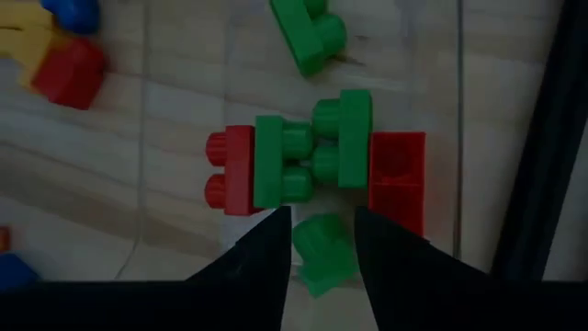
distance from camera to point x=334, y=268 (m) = 0.161
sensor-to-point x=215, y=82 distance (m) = 0.252
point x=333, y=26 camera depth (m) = 0.200
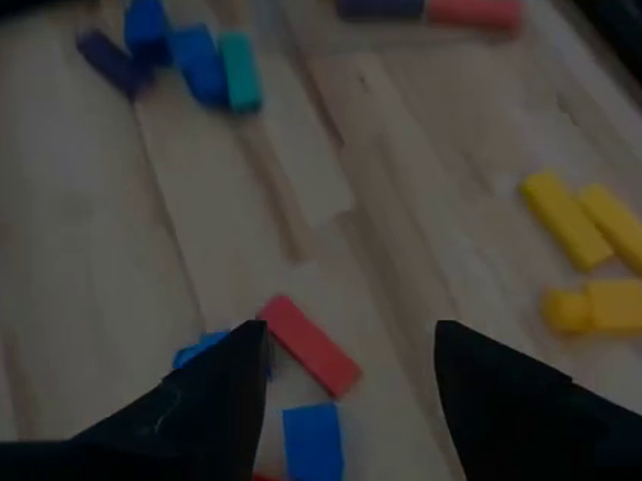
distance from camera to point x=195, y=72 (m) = 0.391
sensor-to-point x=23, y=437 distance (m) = 0.311
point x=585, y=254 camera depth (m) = 0.335
